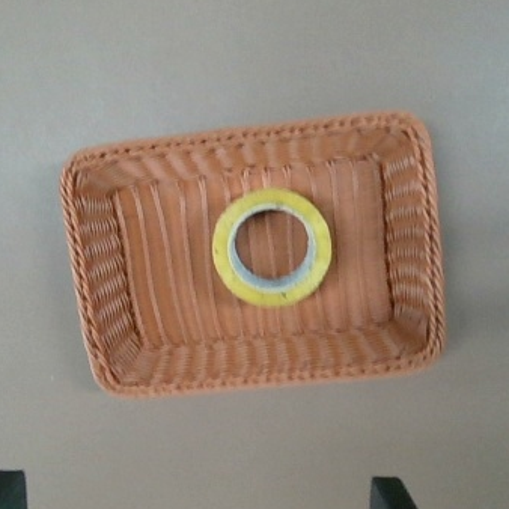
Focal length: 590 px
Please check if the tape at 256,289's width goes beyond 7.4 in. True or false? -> False.
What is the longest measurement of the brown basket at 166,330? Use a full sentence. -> The span of the brown basket at 166,330 along its longest direction is 13.6 in.
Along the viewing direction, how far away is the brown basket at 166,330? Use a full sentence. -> Looking through the camera, the brown basket at 166,330 is about 24.8 in away.
